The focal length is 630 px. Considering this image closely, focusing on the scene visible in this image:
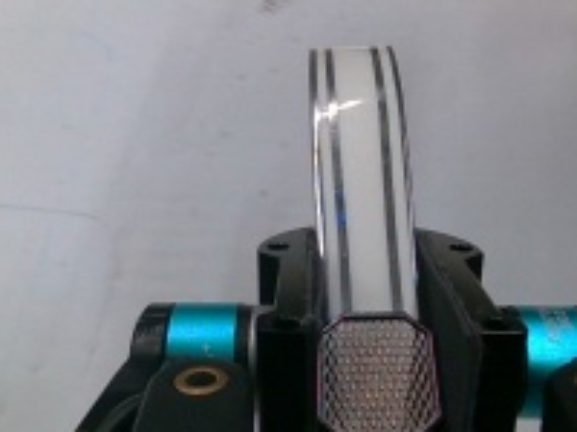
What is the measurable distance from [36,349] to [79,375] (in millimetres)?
25

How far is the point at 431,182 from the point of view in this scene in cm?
31.4

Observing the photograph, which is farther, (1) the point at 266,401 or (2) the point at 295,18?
(2) the point at 295,18

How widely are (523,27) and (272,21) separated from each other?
0.149 m

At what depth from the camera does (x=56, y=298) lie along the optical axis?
28.9 centimetres

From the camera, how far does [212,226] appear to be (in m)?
0.307

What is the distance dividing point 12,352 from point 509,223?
236 millimetres

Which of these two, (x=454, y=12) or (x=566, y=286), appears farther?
(x=454, y=12)

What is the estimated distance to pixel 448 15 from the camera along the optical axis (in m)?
0.381

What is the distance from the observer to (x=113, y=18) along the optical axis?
0.395 meters

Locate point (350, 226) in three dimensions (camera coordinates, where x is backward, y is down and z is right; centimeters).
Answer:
(-8.9, 0.2, 0.9)

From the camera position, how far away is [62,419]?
10.15 inches

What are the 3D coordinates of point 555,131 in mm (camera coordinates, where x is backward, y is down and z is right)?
(-329, -44, 141)

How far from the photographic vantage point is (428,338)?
82mm

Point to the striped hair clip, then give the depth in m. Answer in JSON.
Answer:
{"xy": [356, 197], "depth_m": 0.091}

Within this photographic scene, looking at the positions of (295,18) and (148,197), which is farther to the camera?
(295,18)

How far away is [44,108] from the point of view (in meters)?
0.356
